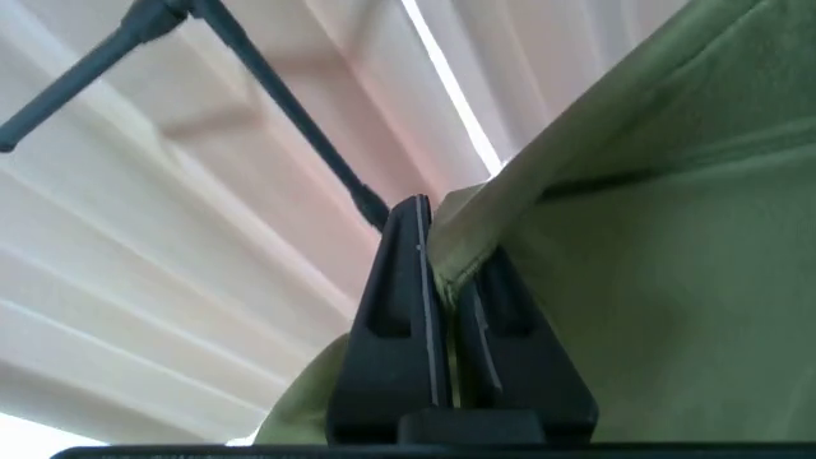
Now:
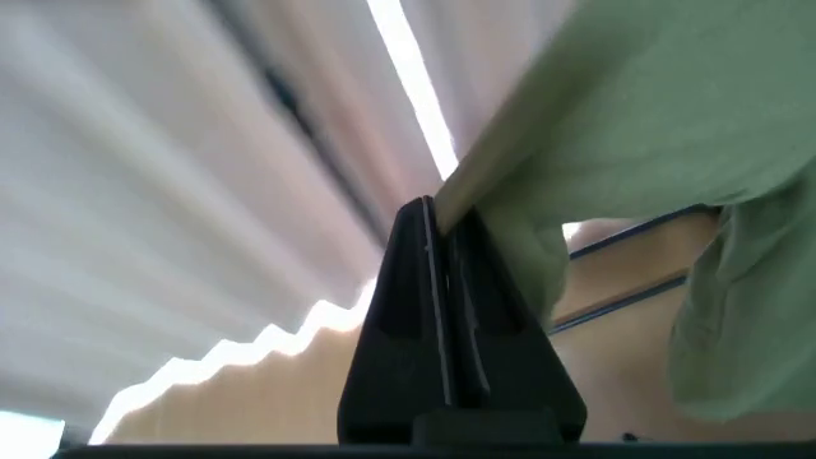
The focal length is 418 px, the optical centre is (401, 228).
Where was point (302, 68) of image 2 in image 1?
[391, 167]
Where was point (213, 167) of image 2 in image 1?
[314, 252]
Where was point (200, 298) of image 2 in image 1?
[298, 359]
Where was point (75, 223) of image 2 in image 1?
[204, 296]
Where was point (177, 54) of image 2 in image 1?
[289, 165]
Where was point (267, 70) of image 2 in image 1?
[358, 193]
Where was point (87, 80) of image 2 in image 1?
[222, 191]
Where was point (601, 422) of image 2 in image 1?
out of view
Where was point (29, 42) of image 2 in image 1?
[186, 168]
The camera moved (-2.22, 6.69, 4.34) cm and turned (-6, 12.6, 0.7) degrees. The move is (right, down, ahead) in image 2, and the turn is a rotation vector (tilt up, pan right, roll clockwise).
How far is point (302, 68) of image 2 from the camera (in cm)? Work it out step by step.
Match in image 1: (391, 167)
Lens distortion: small
Without the rotation = (391, 167) rotated by (6, -12.6, -0.7) degrees = (295, 119)
Shift in y = 119 − 68 = 51 px
Pixels from centre = 119 − 228 = -109 px
Depth = (focal length × move down − pixels from centre × move ahead) ÷ shift = (418 × 6.69 − (-109) × 4.34) ÷ 51 = (2796.42 − (-473.06)) ÷ 51 = 3269.48 ÷ 51 = 64.1 cm
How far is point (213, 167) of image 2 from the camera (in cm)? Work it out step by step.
Match in image 1: (314, 252)
Lens distortion: small
Without the rotation = (314, 252) rotated by (6, -12.6, -0.7) degrees = (212, 210)
Shift in y = 210 − 167 = 43 px
Pixels from centre = 210 − 228 = -18 px
Depth = (focal length × move down − pixels from centre × move ahead) ÷ shift = (418 × 6.69 − (-18) × 4.34) ÷ 43 = (2796.42 − (-78.12)) ÷ 43 = 2874.54 ÷ 43 = 66.8 cm
